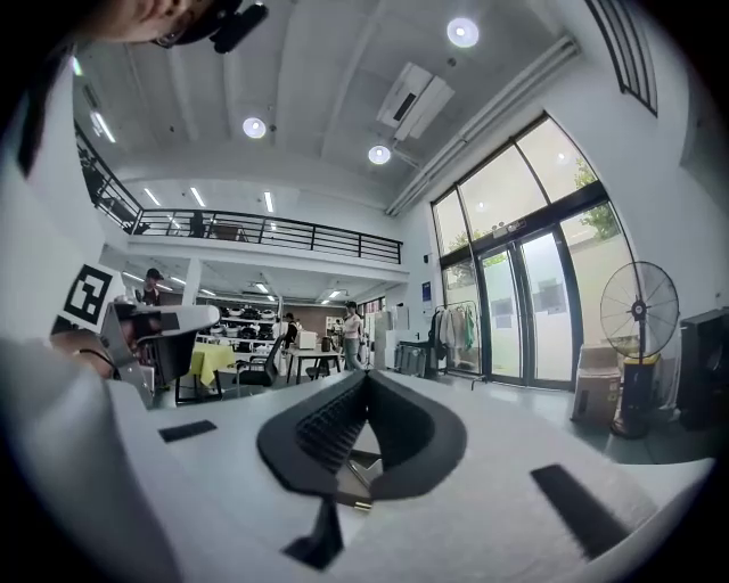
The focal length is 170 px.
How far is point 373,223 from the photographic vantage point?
5.052m

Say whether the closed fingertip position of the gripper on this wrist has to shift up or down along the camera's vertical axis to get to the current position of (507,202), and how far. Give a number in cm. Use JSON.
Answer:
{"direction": "up", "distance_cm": 159.9}

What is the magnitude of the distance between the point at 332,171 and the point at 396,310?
4654mm

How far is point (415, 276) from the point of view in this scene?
14.687 ft

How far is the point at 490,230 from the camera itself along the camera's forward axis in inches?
111.51

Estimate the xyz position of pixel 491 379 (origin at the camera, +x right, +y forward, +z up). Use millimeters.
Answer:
(2292, 2459, -1721)

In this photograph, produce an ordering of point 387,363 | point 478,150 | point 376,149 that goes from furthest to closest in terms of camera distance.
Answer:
point 387,363 → point 376,149 → point 478,150

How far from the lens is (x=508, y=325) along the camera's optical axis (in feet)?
7.878

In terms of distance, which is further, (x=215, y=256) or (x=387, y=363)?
(x=387, y=363)

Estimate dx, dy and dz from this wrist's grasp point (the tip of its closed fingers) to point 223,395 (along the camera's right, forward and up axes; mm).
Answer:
(-2006, 1669, -1529)

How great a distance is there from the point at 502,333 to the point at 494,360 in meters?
0.527

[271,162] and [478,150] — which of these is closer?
[478,150]

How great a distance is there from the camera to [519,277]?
2.292 meters

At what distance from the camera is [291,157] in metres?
4.309

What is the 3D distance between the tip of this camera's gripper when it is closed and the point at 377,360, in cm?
541.9

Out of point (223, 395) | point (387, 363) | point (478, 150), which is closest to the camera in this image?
point (223, 395)

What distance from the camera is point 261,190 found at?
4.868m

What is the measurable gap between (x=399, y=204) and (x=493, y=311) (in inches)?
152.26

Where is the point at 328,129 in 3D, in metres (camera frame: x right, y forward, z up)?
(-0.962, 3.557, 4.125)

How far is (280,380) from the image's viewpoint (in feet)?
9.806

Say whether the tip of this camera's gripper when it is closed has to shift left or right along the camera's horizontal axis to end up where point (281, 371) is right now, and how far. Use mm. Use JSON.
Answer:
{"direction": "left", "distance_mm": 1948}

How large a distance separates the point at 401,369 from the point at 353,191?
5178 millimetres

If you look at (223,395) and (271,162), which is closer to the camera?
(223,395)

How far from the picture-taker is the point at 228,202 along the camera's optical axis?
16.019 ft

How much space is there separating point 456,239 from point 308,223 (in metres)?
3.666

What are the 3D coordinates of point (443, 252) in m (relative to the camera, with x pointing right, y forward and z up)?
(1.934, 3.962, 0.808)

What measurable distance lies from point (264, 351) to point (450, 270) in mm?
4988
